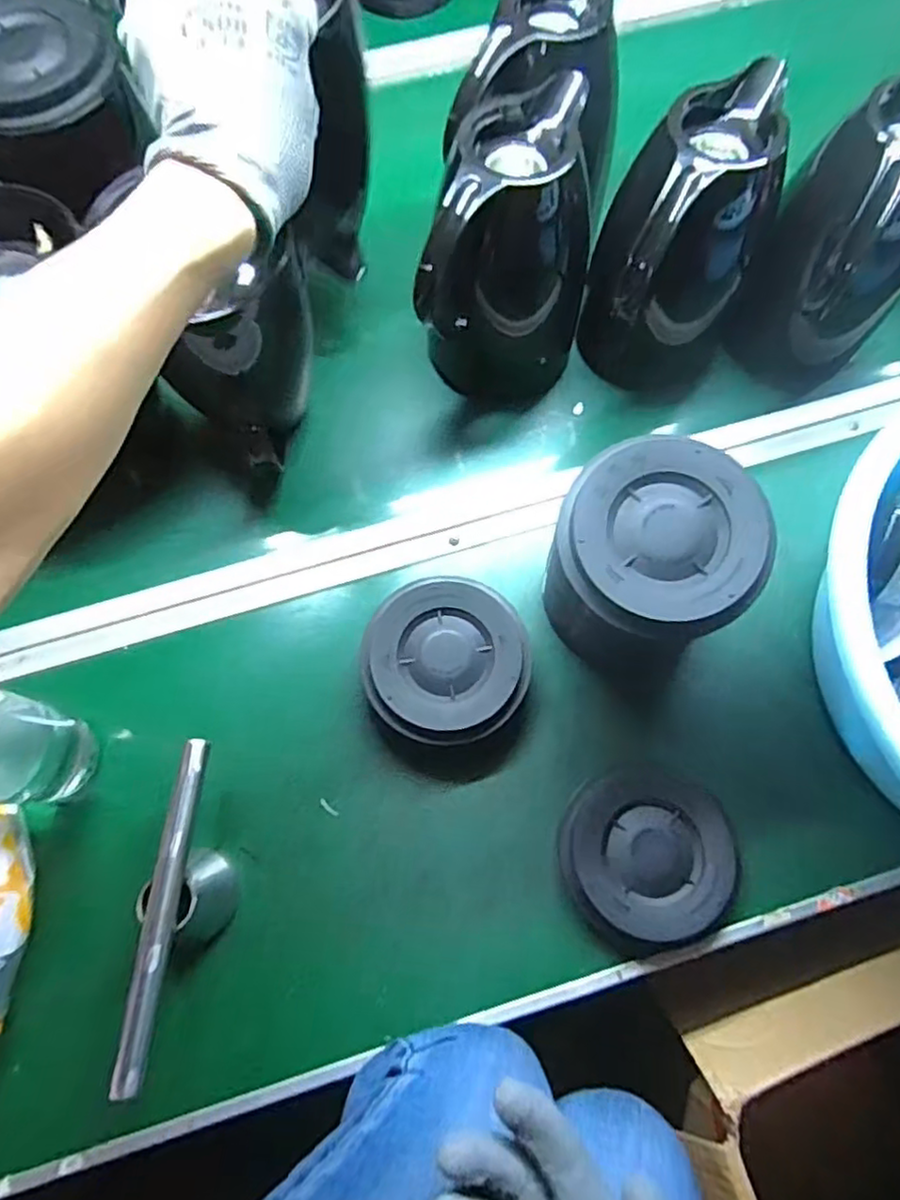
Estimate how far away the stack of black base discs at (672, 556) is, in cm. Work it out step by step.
Opposite edges: (652, 436), (652, 674)
Physical size ≈ 16.3 cm
Apparent size = 674 − 436 = 238 px
Focal length ≈ 660 px
Distance from the camera = focal length × physical size / apparent size = 660 × 16.3 / 238 = 45.2 cm
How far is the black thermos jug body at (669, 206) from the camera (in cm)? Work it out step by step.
Opposite edges: (764, 56), (612, 385)
Physical size ≈ 27.9 cm
Apparent size = √((764 − 612)² + (385 − 56)²) = 362 px
Distance from the camera = focal length × physical size / apparent size = 660 × 27.9 / 362 = 50.9 cm
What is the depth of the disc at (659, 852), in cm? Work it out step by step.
Opposite edges: (648, 770), (648, 955)
Physical size ≈ 12.8 cm
Apparent size = 955 − 770 = 185 px
Distance from the camera = focal length × physical size / apparent size = 660 × 12.8 / 185 = 45.7 cm
